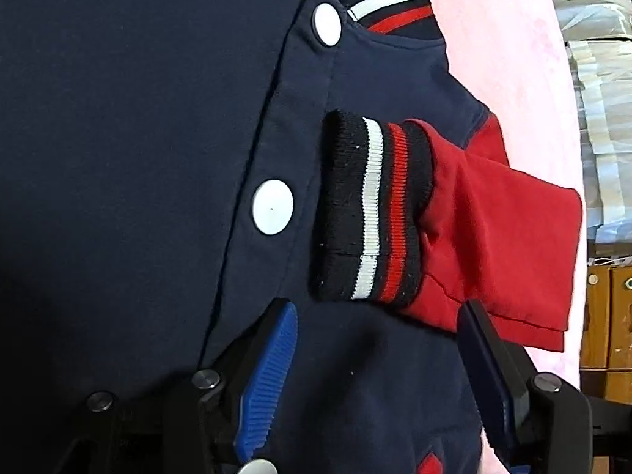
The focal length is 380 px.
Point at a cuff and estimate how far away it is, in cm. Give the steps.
Location: (375, 192)
Endpoints: (368, 299), (380, 121)
Size in the image = √((380 - 368)² + (299 - 121)²) = 178 px
Physical size ≈ 6.2 cm
Depth = focal length · physical size / size in the image = 380 · 6.2 / 178 = 13.2 cm
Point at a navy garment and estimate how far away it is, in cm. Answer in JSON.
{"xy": [107, 59], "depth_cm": 6.0}
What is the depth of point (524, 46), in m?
0.365
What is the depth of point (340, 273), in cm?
11.5
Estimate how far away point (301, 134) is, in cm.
10.9
